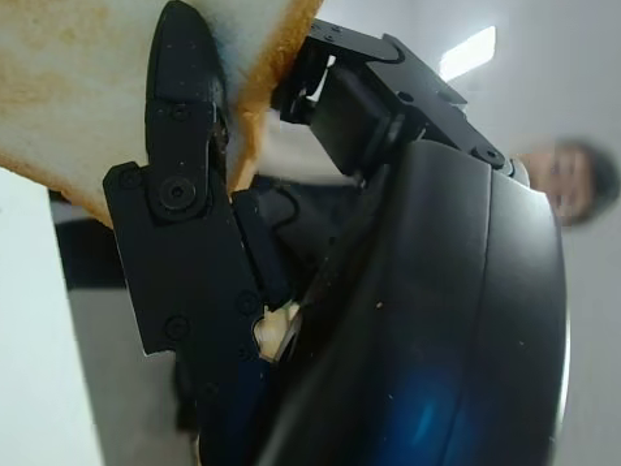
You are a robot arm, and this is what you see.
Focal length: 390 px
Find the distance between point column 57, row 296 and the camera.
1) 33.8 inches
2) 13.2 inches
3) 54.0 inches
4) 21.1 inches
4
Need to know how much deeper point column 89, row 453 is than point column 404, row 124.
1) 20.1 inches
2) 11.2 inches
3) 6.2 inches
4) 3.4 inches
1
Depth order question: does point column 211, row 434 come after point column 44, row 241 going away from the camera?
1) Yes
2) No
2
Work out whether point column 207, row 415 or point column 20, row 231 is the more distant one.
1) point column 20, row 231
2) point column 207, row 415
1
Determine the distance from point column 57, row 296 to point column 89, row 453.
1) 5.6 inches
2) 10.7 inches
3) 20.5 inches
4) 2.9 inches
2
